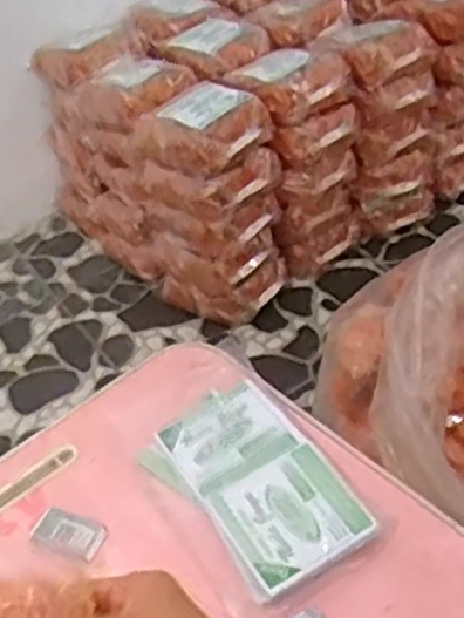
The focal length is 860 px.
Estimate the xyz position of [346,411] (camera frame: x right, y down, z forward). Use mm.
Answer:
(110, 98, 817)

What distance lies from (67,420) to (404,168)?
0.635 meters

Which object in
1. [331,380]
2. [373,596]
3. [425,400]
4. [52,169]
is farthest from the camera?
[52,169]

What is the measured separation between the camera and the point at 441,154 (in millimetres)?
1200

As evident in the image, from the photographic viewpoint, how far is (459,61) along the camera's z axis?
1.167 metres

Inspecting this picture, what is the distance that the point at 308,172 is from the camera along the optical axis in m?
1.105

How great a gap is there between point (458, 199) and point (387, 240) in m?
0.125

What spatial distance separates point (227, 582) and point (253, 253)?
1.904ft

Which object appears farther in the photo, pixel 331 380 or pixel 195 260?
pixel 195 260

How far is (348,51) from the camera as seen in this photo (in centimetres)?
107.8

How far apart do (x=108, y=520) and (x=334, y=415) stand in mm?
244

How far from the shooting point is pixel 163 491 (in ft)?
2.178

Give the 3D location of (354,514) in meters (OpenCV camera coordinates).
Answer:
(0.087, 0.146, 0.606)

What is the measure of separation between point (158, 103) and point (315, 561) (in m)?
0.681

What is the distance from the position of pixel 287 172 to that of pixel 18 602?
30.26 inches

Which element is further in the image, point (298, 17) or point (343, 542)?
point (298, 17)

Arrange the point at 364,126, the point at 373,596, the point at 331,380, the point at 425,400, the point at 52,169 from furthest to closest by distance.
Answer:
the point at 52,169 > the point at 364,126 > the point at 331,380 > the point at 425,400 > the point at 373,596

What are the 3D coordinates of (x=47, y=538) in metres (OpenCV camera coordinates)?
(-0.137, 0.172, 0.652)

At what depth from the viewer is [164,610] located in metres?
0.399

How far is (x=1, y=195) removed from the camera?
4.366 ft

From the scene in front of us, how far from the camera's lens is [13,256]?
4.407ft

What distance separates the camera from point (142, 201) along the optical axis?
1.137 meters

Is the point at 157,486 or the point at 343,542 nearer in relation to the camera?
the point at 343,542
